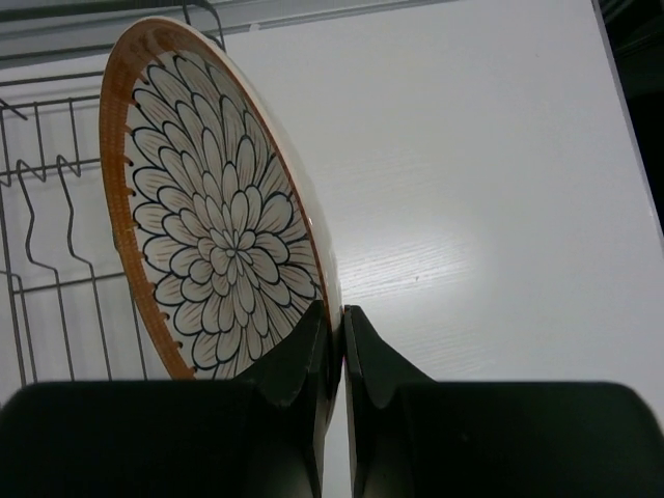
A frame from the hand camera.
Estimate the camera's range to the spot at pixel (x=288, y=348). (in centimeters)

9.9cm

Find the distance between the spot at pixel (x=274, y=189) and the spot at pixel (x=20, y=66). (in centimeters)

39.2cm

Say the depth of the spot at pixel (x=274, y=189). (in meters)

0.176m

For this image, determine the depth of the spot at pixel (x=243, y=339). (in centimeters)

21.6cm

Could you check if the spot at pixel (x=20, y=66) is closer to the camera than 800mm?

yes

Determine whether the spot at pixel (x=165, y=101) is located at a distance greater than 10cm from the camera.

yes

